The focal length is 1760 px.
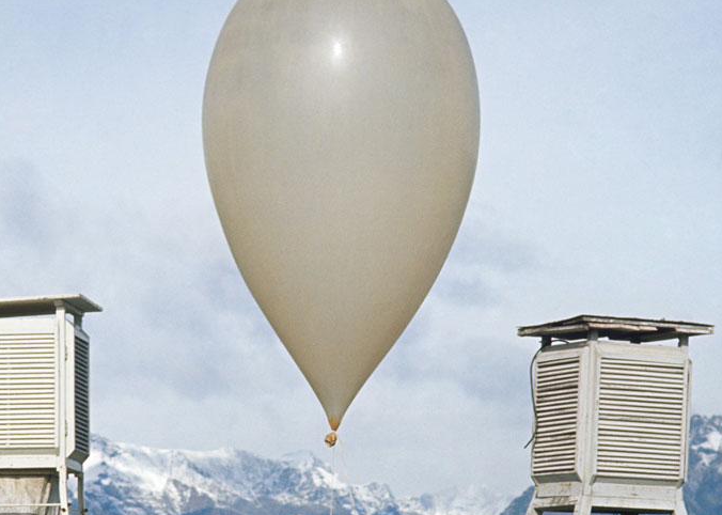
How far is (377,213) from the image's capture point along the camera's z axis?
597 inches

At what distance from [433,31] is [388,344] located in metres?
2.85

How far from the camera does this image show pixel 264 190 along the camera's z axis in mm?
15313

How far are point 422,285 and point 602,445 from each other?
6551 millimetres

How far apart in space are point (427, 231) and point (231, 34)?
99.8 inches

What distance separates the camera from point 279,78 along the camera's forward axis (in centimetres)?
1528

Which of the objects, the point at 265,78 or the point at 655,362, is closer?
the point at 265,78

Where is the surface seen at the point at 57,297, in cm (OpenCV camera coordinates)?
(-387, 51, 2237)

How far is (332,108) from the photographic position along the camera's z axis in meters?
15.1

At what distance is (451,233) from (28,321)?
821 cm

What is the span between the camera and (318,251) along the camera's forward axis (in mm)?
15218

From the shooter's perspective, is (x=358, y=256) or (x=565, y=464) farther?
(x=565, y=464)

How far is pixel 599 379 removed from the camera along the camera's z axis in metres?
21.8

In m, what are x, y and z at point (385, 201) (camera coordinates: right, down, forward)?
(0.21, -0.48, 15.19)

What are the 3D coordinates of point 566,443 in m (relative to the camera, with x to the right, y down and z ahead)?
(2.56, 2.32, 21.94)

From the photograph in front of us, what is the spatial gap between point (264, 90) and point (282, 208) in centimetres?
105

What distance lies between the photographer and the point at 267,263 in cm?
1557

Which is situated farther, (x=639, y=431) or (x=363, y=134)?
(x=639, y=431)

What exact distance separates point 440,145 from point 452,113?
1.11ft

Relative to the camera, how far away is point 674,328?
72.5 feet

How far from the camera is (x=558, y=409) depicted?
72.6 feet
